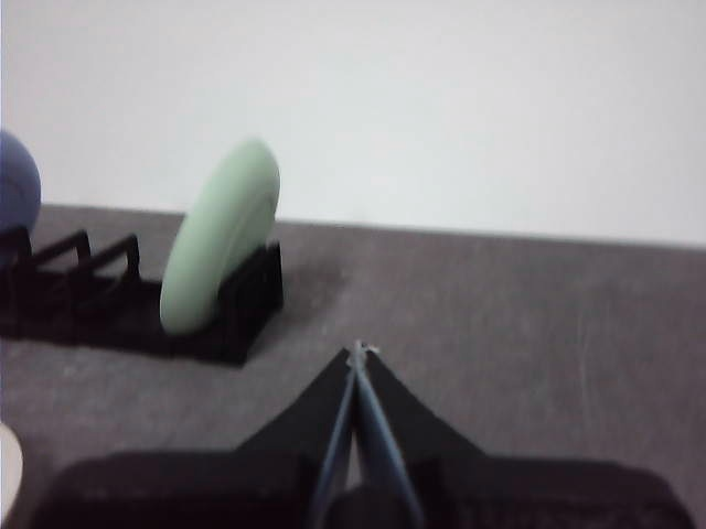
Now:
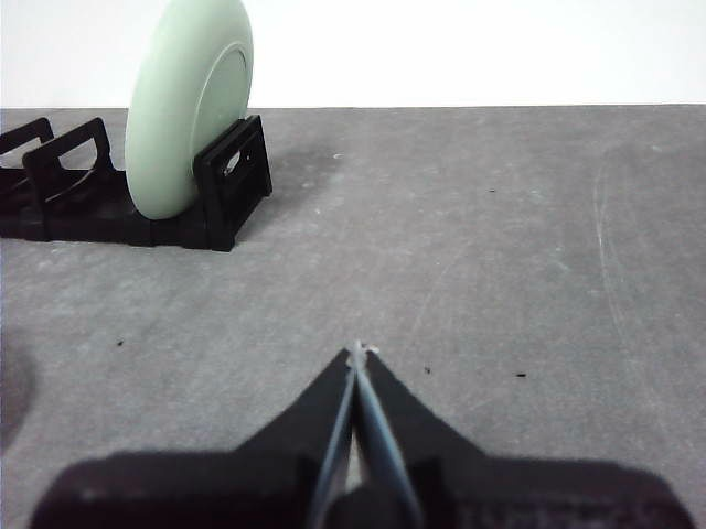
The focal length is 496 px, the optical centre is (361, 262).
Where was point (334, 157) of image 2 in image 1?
[342, 275]
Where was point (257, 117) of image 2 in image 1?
[276, 243]
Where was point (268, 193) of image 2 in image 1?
[280, 309]
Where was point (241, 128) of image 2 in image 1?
[262, 256]
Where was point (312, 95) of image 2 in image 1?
[324, 211]
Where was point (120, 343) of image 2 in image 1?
hidden
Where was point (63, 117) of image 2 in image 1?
[93, 217]
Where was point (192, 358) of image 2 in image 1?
hidden
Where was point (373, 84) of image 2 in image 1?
[380, 206]
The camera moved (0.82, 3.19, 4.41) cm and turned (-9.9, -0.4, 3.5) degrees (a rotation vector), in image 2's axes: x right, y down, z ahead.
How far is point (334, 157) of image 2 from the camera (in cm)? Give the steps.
Match in image 1: (342, 275)
Lens distortion: small
With the camera's turn undone = (342, 275) rotated by (9.9, 0.4, -3.5) degrees = (343, 190)
Shift in y = 190 - 157 = 33 px
Pixels from centre = 190 - 262 = -72 px
Depth = (focal length * move down - pixels from centre * move ahead) / shift = (496 * 3.19 - (-72) * 4.41) / 33 = (1582.24 - (-317.52)) / 33 = 1899.76 / 33 = 57.6 cm
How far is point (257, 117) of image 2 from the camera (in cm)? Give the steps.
Match in image 1: (276, 243)
Lens distortion: small
With the camera's turn undone = (276, 243) rotated by (9.9, 0.4, -3.5) degrees = (274, 161)
Shift in y = 161 - 117 = 44 px
Pixels from centre = 161 - 262 = -101 px
Depth = (focal length * move down - pixels from centre * move ahead) / shift = (496 * 3.19 - (-101) * 4.41) / 44 = (1582.24 - (-445.41)) / 44 = 2027.65 / 44 = 46.1 cm
